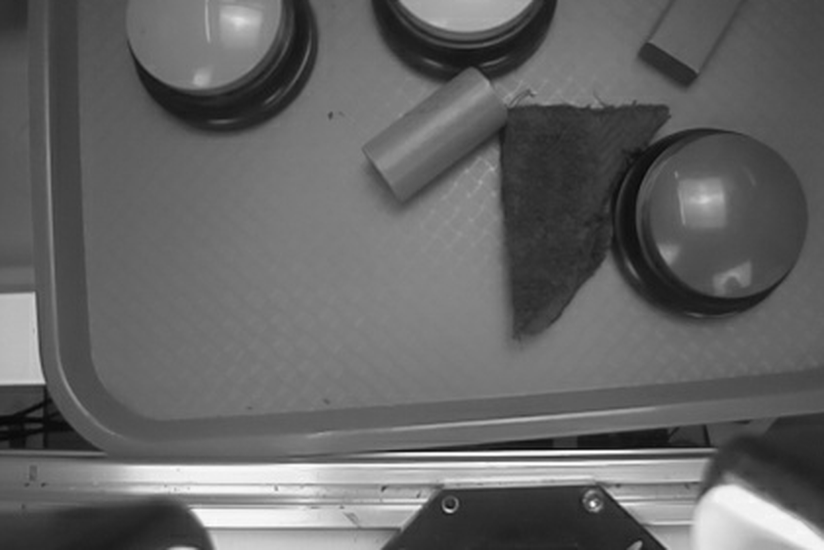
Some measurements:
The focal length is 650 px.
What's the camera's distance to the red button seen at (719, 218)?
Maybe 10.7 inches.

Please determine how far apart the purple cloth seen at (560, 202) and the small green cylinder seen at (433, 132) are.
Roughly 2.5 inches.

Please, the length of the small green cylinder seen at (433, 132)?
Around 2.4 inches long.

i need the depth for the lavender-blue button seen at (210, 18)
Maybe 10.6 inches.

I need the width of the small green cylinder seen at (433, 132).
I'd estimate 1.1 inches.

